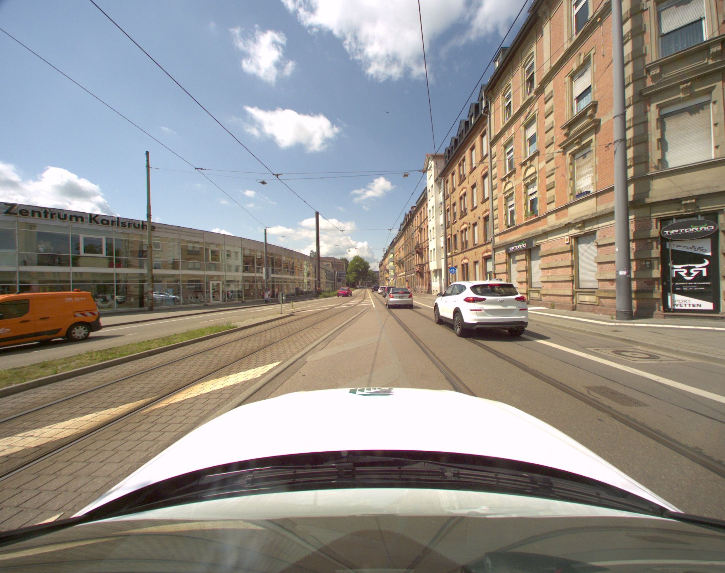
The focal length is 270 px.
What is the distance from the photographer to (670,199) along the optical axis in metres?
8.78

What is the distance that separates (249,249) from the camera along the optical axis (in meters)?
32.2

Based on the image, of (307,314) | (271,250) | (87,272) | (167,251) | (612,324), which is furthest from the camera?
(271,250)

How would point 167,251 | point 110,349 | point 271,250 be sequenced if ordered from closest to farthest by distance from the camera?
point 110,349 < point 167,251 < point 271,250

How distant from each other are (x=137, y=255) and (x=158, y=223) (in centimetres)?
372

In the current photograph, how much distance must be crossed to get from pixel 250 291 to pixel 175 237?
13957mm

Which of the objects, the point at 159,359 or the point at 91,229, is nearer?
the point at 159,359

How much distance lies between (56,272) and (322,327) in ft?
68.3

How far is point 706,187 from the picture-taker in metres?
8.32

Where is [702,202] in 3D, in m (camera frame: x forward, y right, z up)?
(8.44, 10.41, 2.54)

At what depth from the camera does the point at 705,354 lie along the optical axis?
5.31 meters

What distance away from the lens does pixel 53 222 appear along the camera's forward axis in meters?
18.1

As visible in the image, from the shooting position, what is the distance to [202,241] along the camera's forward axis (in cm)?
2579

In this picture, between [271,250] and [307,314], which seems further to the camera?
[271,250]

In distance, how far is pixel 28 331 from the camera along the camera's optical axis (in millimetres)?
8449

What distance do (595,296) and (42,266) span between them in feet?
109

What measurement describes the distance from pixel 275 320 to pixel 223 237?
19102 mm

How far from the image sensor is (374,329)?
387 inches

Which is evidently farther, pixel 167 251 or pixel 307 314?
pixel 167 251

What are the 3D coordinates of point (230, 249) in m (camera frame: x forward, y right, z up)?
(30.11, -15.21, 3.83)

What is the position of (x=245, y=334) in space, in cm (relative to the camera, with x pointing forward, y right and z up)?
(920, -415, -166)

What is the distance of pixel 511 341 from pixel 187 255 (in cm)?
3342

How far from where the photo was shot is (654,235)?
9129 mm
